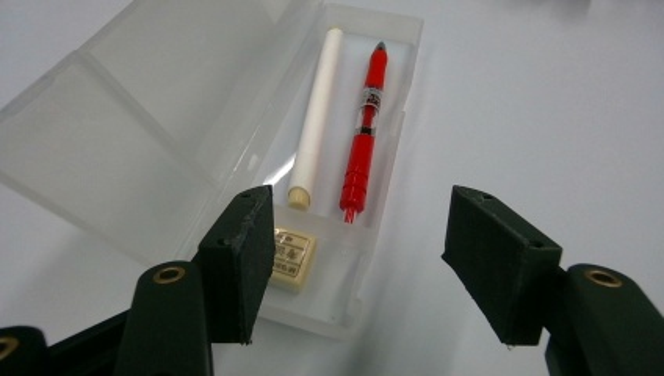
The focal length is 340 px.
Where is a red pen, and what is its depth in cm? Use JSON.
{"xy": [356, 182], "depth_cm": 16.3}
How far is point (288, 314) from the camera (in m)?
0.143
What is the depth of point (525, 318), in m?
0.074
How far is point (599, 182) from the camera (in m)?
0.185
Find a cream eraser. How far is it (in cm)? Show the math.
Location: (296, 243)
Edges: (285, 288), (296, 233)
Size in pixels = sqrt((296 - 285)^2 + (288 - 233)^2) = 56 px
True size: about 2.4 cm
Distance = focal length * true size / size in pixels = 340 * 2.4 / 56 = 14.6 cm
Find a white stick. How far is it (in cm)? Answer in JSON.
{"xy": [303, 176], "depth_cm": 16.9}
